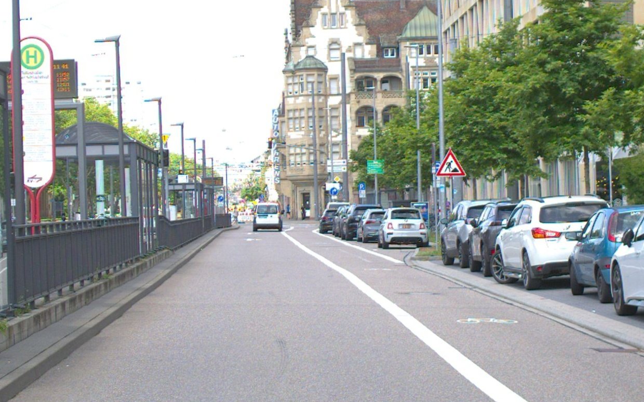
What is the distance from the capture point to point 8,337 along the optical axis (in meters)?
16.0

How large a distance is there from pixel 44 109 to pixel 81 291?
2.73m

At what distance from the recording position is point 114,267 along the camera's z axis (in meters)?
28.2

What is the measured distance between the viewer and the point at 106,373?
639 inches

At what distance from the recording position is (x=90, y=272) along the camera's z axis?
969 inches

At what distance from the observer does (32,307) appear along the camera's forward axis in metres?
18.6

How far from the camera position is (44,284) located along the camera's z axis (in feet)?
64.7

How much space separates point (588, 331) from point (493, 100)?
130 feet

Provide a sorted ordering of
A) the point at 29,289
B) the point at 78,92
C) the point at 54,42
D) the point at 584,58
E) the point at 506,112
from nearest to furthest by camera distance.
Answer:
the point at 29,289 → the point at 54,42 → the point at 78,92 → the point at 584,58 → the point at 506,112

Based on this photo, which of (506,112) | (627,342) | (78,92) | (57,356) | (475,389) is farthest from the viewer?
(506,112)

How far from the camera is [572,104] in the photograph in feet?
164

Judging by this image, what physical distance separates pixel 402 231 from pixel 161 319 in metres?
39.9

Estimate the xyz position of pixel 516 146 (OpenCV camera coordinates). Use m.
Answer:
(6.57, -1.84, 60.31)

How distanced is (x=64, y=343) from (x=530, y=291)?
1445 centimetres

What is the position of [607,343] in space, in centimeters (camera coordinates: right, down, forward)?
(324, 161, 2030)

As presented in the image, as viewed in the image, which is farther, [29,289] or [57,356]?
[29,289]

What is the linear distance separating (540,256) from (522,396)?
1716 centimetres

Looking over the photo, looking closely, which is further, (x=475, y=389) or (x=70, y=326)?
(x=70, y=326)

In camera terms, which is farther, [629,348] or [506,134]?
[506,134]

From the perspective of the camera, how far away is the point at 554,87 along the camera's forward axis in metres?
48.3

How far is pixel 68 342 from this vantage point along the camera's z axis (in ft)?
59.5

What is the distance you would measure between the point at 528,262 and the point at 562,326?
9400 millimetres

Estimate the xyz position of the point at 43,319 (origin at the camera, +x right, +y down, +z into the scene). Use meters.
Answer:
(-2.92, 1.24, 18.59)
